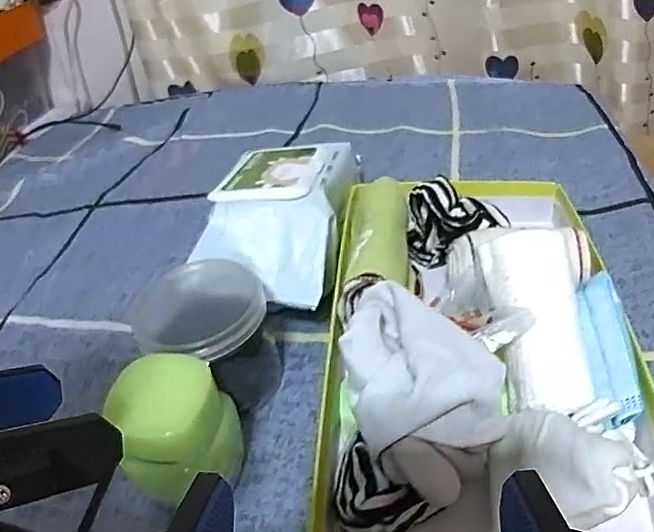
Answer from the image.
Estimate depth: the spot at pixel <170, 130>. Around 65.7 cm.
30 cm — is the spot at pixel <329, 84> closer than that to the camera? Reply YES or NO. NO.
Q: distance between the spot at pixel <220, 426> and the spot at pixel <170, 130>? Around 50.6 cm.
